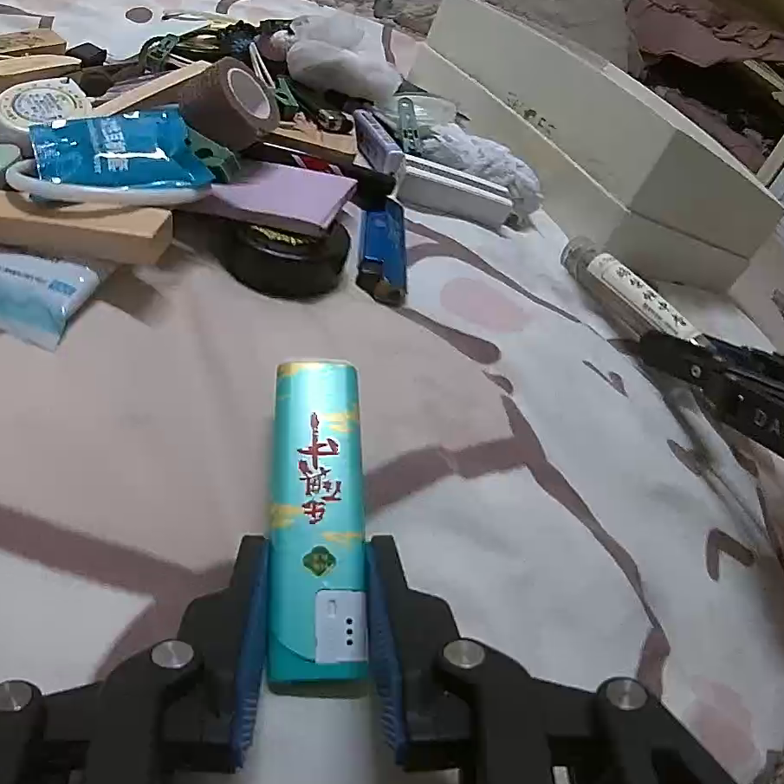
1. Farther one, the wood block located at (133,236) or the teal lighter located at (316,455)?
the wood block
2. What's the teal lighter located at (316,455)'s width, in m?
0.020 meters
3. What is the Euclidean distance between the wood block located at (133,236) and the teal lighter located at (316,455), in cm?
8.7 centimeters
